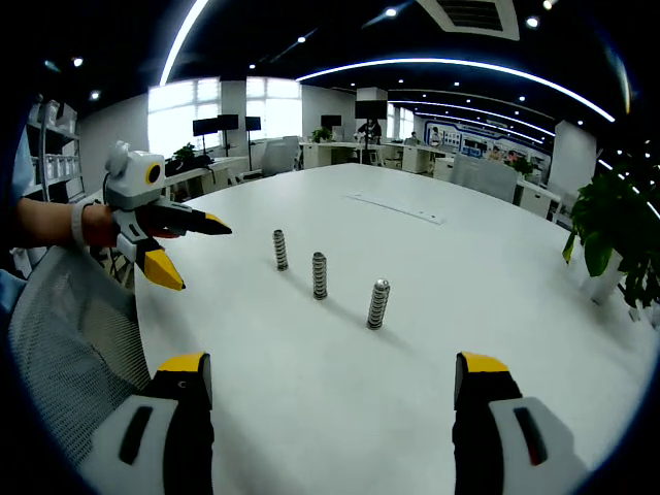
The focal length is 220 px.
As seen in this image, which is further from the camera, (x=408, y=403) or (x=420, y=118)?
(x=420, y=118)

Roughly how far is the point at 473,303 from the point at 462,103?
7.377m

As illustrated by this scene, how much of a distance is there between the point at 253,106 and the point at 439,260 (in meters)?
5.158

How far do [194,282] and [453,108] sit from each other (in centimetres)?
817.5

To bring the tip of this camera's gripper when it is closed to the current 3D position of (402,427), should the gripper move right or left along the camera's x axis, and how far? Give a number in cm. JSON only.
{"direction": "right", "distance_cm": 5.0}

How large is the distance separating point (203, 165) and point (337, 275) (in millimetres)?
2204

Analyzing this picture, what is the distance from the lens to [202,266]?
1.024ft

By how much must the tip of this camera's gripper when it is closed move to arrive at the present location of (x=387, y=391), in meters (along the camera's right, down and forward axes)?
(0.042, 0.056, 0.032)

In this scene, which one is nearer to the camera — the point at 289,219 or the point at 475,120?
the point at 289,219

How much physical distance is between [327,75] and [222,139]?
9.675ft

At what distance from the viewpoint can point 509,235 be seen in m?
0.436

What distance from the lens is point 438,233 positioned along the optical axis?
1.393 feet

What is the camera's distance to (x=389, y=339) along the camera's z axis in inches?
8.18

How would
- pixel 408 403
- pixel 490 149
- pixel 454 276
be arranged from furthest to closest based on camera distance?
pixel 490 149, pixel 454 276, pixel 408 403

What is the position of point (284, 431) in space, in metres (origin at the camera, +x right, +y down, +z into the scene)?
(-0.039, 0.137, 0.125)

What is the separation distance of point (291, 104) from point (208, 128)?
222.0cm

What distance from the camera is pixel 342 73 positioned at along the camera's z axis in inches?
152.10

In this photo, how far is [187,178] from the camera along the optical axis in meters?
1.648

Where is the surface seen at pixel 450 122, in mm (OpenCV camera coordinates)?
(3907, -4486, 5579)

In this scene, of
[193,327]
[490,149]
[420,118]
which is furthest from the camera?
[420,118]

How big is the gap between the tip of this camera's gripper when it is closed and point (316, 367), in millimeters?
72

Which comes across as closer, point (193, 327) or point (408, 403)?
point (408, 403)

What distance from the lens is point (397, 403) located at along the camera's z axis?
0.481 ft

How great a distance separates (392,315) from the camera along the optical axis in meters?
0.237

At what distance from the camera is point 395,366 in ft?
0.590

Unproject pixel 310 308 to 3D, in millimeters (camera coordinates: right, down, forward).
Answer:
(-27, 62, 246)

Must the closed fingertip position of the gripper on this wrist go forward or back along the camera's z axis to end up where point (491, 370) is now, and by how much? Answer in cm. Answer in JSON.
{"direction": "back", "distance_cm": 5.5}
